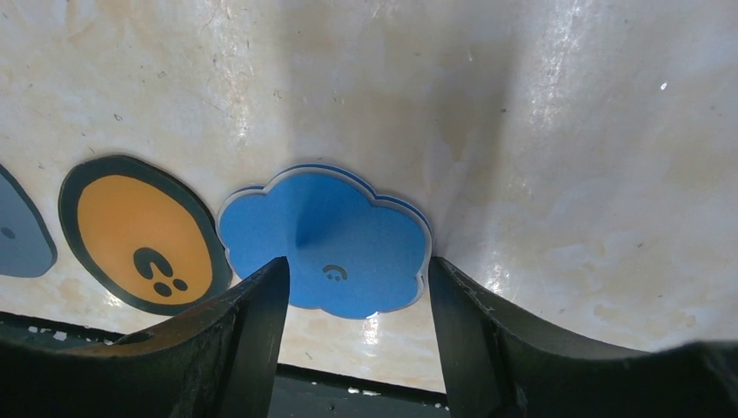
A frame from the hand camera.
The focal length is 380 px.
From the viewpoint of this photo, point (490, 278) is 5.9 inches away.
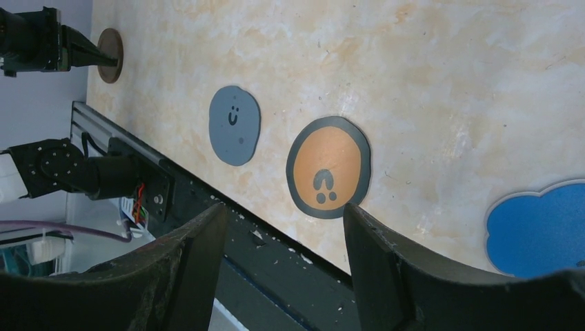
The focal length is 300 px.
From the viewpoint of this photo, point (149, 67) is 17.0 inches away.
